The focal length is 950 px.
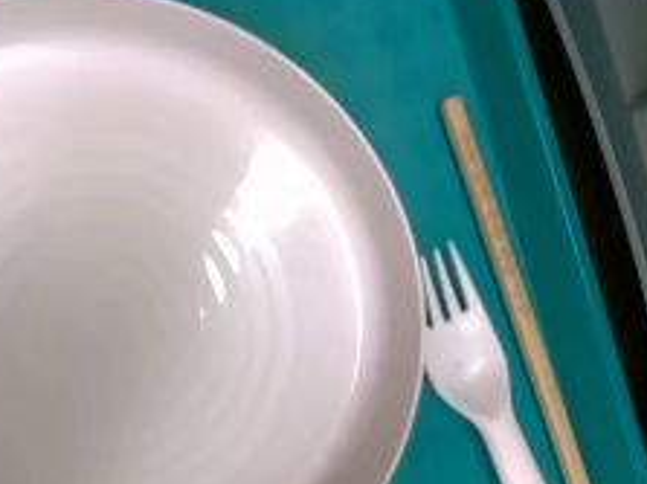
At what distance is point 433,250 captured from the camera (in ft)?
0.961

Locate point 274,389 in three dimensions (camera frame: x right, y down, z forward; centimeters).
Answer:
(-1.4, 4.4, 28.1)

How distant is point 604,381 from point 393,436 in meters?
0.071

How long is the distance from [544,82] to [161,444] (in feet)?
0.517

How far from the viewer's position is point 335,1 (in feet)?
0.962

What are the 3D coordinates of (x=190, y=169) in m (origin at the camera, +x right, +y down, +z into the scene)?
(-0.037, -0.020, 0.280)

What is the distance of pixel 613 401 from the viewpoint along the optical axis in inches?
11.34

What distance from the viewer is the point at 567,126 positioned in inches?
11.23

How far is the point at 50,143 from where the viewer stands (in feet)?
0.900

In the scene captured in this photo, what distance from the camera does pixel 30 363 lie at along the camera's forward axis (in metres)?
0.273

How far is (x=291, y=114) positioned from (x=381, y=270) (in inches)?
2.05

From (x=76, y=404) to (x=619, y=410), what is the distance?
0.163 m

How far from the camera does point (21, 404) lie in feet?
0.891

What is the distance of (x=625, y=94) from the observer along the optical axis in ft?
0.835

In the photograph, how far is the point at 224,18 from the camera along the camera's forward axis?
288 millimetres

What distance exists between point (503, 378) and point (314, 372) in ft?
0.193

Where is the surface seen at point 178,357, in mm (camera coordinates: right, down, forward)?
(-41, 34, 278)
